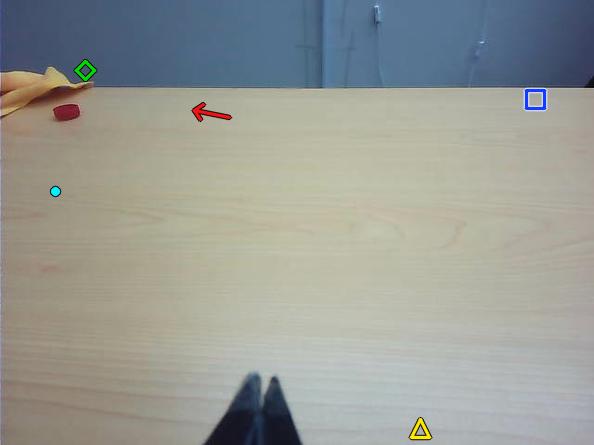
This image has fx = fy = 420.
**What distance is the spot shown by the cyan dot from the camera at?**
0.433 m.

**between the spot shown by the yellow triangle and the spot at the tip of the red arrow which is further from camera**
The spot at the tip of the red arrow.

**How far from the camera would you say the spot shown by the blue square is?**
0.618 m.

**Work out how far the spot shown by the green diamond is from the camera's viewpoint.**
1.893 m.

